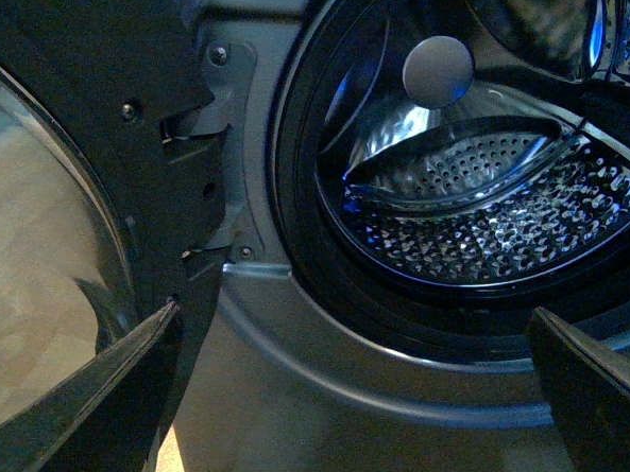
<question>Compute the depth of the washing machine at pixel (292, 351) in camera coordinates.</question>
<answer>Approx. 15.4 inches</answer>
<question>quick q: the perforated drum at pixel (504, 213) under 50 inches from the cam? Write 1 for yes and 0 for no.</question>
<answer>1</answer>
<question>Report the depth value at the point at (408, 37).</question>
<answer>Approx. 25.3 inches</answer>
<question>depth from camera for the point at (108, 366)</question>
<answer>Approx. 2.9 inches</answer>
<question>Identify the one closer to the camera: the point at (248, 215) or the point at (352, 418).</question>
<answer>The point at (248, 215)</answer>
